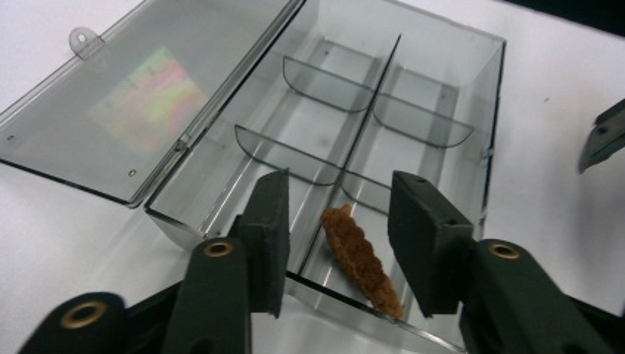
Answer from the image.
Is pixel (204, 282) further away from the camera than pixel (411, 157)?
No
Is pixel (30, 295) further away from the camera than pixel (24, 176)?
No
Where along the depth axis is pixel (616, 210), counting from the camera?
Approx. 7.7in
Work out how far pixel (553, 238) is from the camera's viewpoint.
Approx. 7.1in
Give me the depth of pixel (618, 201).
Approx. 7.8in
